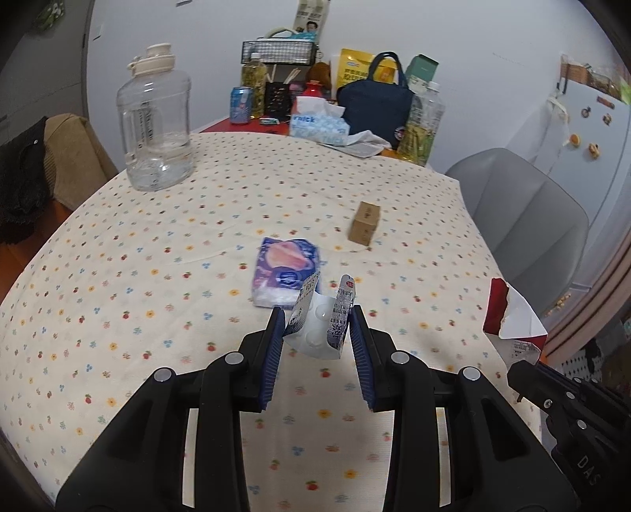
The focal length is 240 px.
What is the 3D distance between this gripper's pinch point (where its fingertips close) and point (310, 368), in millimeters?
64

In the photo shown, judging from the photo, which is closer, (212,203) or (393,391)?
(393,391)

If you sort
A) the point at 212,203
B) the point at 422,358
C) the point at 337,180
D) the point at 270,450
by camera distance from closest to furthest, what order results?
the point at 270,450, the point at 422,358, the point at 212,203, the point at 337,180

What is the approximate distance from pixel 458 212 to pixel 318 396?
1.370ft

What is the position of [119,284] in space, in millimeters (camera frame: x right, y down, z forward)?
(-194, 33, 182)

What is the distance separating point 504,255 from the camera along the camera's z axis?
0.515 meters

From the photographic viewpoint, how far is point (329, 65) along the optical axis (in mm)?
734

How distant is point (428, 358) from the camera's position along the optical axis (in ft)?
0.600

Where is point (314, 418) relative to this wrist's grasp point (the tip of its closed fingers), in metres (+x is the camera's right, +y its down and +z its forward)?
(0.000, 0.079, 0.008)

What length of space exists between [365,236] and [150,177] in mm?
322

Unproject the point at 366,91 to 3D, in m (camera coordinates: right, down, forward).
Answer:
(0.139, -0.433, 0.541)

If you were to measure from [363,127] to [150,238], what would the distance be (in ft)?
1.916

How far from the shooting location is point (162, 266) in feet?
0.690

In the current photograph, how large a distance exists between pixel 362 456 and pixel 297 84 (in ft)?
3.138

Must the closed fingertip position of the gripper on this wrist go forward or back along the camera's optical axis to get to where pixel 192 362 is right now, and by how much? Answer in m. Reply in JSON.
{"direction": "forward", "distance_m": 0.020}

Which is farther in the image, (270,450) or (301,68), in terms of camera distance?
(301,68)

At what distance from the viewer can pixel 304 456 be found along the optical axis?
116mm

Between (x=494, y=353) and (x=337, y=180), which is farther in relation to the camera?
(x=337, y=180)

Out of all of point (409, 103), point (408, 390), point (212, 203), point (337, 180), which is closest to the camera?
point (408, 390)

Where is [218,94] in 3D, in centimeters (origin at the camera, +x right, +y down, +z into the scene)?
(-42.4, -69.1, 83.7)

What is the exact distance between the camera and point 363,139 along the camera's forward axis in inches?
23.13

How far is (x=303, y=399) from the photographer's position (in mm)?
147

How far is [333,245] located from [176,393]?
0.749 ft

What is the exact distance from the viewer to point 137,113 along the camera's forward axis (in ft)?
0.737

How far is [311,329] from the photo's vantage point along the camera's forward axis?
4.40 inches

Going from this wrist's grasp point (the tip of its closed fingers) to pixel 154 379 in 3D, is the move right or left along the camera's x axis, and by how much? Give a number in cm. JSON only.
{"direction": "left", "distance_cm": 5.5}

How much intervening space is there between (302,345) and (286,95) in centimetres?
84.4
